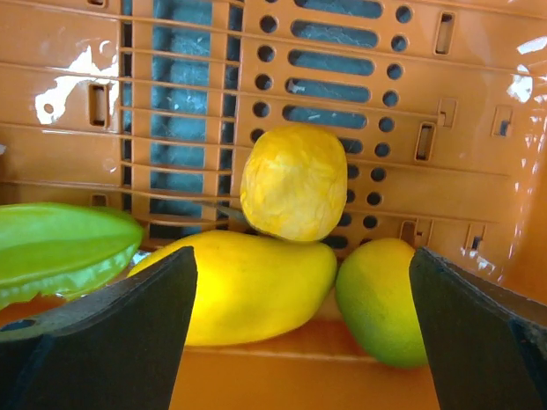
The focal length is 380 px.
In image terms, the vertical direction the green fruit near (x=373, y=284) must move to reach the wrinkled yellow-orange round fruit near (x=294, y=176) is up.
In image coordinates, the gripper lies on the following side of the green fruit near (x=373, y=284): left.
